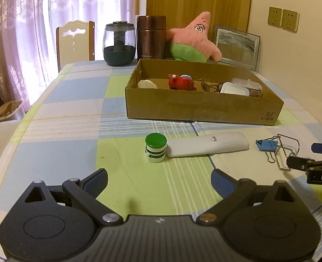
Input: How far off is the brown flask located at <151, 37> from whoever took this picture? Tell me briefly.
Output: I'd say 20.3 inches.
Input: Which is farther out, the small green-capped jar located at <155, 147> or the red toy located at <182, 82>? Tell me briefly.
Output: The red toy sits farther back.
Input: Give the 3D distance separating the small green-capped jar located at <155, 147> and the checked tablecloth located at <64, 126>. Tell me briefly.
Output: Just about 7.6 inches.
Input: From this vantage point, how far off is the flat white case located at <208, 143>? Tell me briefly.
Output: Roughly 10.1 inches from the viewpoint.
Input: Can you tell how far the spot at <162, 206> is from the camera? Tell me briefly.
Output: I'd estimate 7.3 inches.
